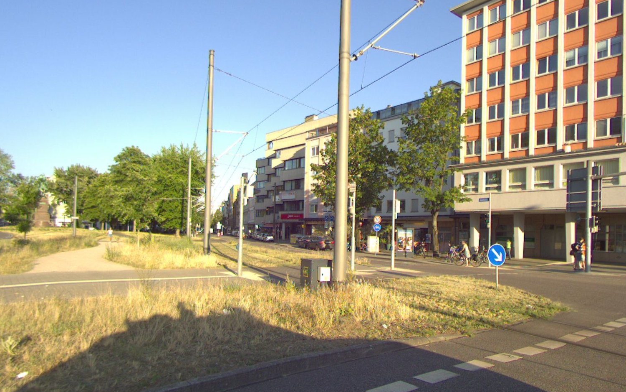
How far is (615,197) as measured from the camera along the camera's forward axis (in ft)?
96.2

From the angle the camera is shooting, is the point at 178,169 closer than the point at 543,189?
No

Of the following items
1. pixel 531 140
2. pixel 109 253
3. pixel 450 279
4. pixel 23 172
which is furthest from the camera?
pixel 531 140

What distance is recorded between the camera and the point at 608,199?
29674 mm

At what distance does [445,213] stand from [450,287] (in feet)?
126

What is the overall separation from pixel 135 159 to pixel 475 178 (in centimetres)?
6428

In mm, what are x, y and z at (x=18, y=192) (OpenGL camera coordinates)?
(-18882, 182, -26144)

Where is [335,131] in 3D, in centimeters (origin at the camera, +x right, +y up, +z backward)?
(50, 137, -923)

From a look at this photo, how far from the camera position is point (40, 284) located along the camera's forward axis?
335 inches

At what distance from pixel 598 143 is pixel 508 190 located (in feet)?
23.4

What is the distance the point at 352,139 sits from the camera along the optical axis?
41073 millimetres

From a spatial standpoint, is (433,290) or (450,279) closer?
(433,290)

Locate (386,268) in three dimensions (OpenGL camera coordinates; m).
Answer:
(2.66, -2.54, -14.78)

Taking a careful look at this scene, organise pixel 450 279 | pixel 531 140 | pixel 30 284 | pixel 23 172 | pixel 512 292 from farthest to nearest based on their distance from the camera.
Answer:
pixel 531 140, pixel 23 172, pixel 450 279, pixel 512 292, pixel 30 284

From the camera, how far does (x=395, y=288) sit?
32.4ft

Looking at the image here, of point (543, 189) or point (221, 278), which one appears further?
point (543, 189)

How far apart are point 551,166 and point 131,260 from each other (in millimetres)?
31212

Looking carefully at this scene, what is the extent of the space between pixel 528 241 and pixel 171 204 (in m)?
54.4

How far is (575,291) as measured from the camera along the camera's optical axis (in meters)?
10.0

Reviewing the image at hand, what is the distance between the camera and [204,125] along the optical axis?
2362 cm

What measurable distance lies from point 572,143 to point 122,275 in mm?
33362

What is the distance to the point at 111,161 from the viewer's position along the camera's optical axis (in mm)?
76484

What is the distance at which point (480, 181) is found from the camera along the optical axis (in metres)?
37.1
